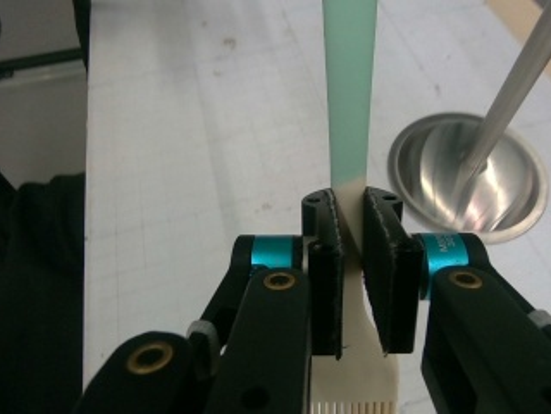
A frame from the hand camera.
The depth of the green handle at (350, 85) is 82 mm.
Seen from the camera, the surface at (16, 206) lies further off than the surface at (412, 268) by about 441 mm.
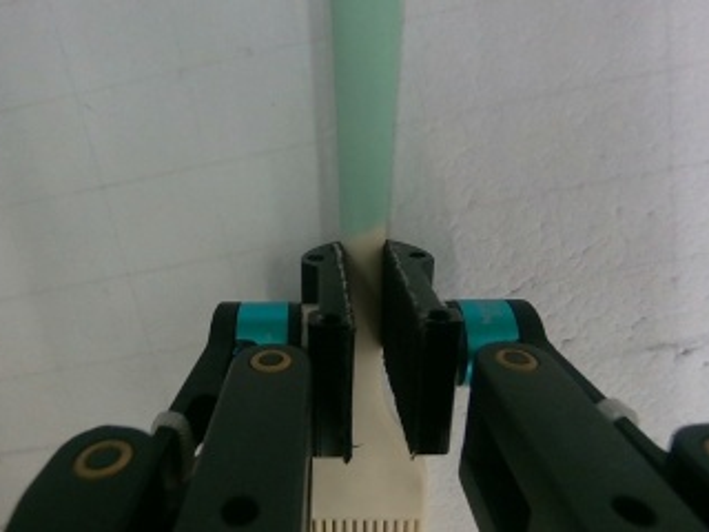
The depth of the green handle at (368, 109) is 98 mm.
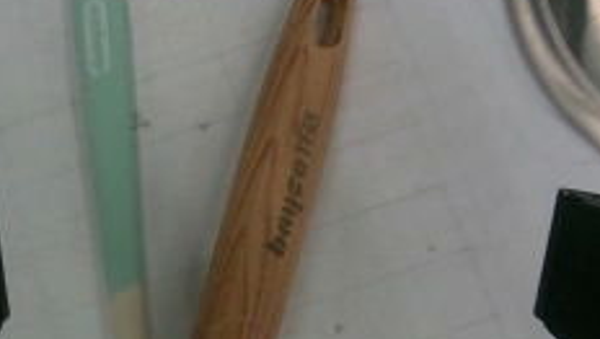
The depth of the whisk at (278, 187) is 144 mm.
